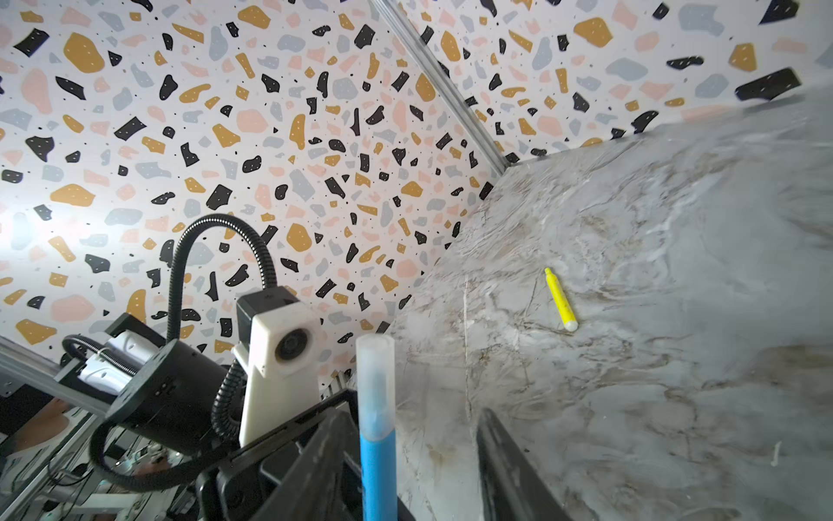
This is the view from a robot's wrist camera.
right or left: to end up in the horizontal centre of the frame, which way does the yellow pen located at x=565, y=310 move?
left

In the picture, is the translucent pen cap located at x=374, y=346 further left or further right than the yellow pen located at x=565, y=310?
left

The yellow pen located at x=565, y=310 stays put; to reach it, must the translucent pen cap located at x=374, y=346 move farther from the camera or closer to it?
farther

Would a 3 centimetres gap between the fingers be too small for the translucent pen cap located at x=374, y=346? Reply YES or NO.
NO

